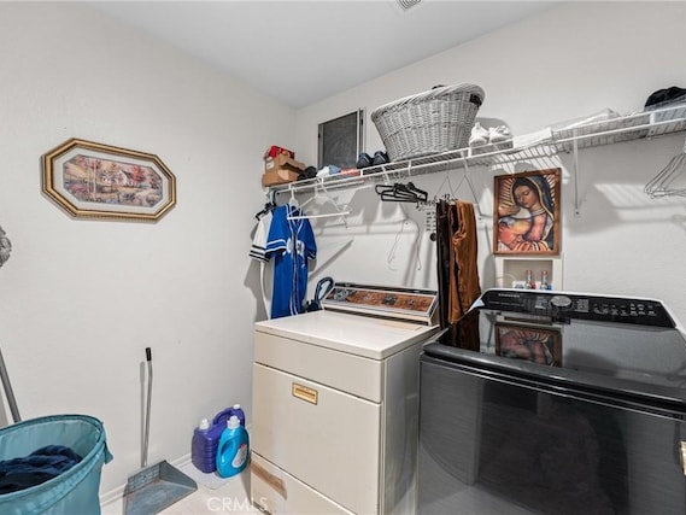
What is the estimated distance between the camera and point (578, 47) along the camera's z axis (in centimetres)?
145

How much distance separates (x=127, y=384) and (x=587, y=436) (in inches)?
81.8

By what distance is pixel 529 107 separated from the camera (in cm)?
157

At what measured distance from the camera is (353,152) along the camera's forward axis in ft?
7.35

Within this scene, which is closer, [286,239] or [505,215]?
[505,215]

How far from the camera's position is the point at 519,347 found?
3.15 ft

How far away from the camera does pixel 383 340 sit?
129cm

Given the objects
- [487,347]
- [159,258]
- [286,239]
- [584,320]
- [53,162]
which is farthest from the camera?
[286,239]

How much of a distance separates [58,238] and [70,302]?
318 mm

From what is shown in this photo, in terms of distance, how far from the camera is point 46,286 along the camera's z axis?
149 cm

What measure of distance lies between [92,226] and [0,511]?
3.85 feet

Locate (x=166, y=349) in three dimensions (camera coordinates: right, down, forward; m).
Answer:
(-1.07, 0.56, 1.91)

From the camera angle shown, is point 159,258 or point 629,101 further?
point 159,258

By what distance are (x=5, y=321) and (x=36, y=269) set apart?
25cm

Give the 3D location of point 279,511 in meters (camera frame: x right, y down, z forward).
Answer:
(-0.30, 1.20, 1.48)

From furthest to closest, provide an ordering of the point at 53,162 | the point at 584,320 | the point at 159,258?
the point at 159,258, the point at 53,162, the point at 584,320

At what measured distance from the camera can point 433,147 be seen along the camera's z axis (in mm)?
1443

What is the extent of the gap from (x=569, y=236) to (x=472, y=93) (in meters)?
0.81

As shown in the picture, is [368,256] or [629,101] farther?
[368,256]

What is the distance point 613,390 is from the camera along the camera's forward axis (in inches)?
27.5

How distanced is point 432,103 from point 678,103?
83cm

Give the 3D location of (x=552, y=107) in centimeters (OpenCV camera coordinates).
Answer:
(102, -73, 151)

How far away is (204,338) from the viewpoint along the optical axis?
6.86 feet
